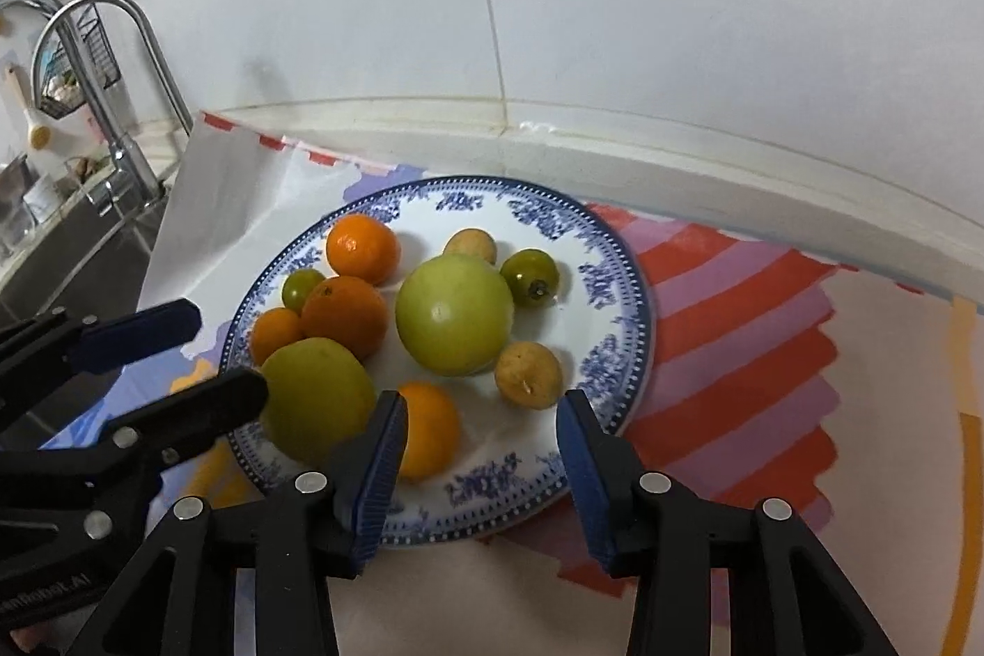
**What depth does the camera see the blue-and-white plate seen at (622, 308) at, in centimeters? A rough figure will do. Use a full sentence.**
From where the picture was taken, the blue-and-white plate seen at (622, 308) is about 18 cm away.

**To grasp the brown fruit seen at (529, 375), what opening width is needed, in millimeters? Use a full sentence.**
A gripper closing on the brown fruit seen at (529, 375) needs an opening of about 27 mm.

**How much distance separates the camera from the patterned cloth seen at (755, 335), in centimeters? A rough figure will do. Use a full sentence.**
Relative to the camera, the patterned cloth seen at (755, 335) sits at a depth of 17 cm.

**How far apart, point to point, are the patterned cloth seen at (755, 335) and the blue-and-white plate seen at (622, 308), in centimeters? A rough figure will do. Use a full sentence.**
As the crow flies, the patterned cloth seen at (755, 335) to the blue-and-white plate seen at (622, 308) is 7 cm.

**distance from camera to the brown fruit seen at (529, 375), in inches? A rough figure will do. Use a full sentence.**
The brown fruit seen at (529, 375) sits 6 in from the camera.

